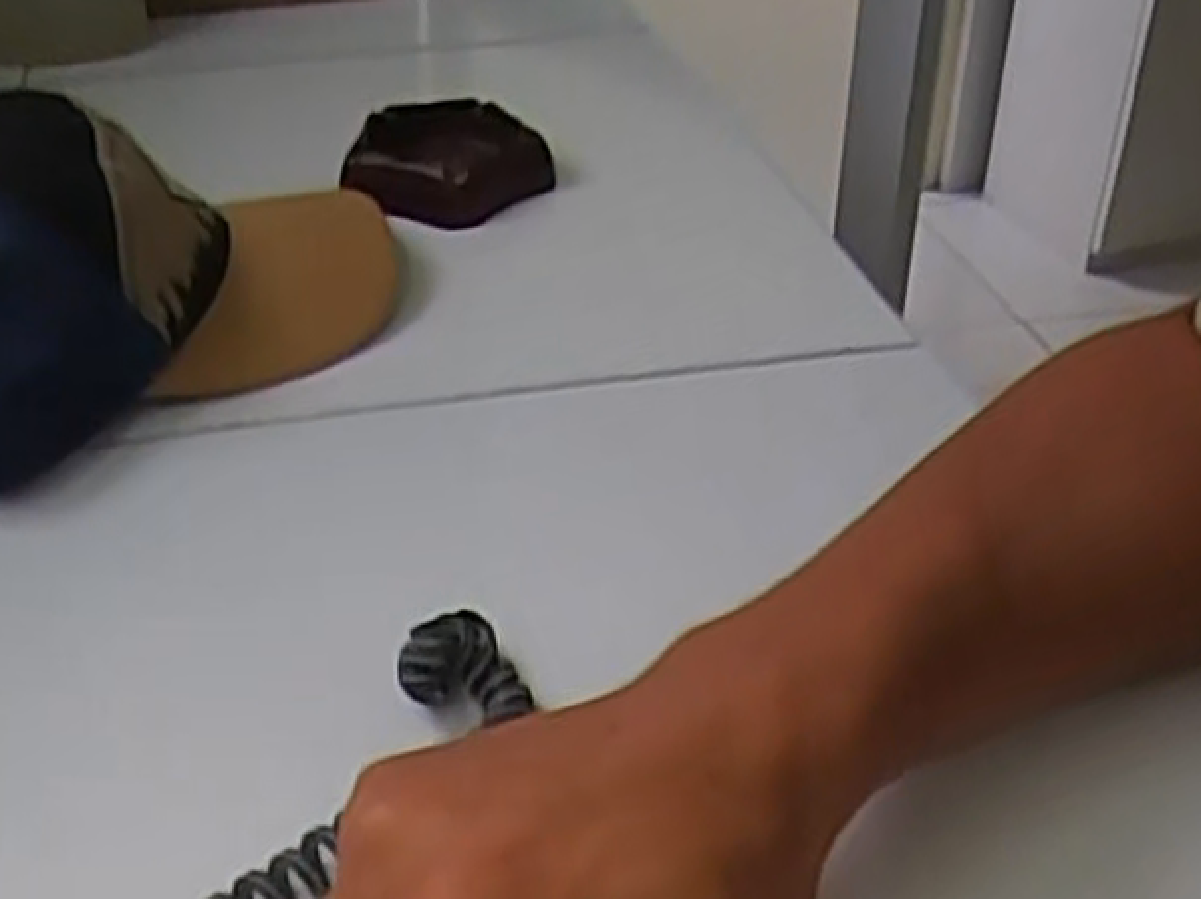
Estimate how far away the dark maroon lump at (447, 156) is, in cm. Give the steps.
Edges: (340, 179), (553, 157)
Real size ≈ 10.9 cm
Apparent size = √((553 − 340)² + (179 − 157)²) = 214 px
Focal length ≈ 1390 px
Distance from the camera = focal length × real size ÷ apparent size = 1390 × 10.9 ÷ 214 = 70.8 cm
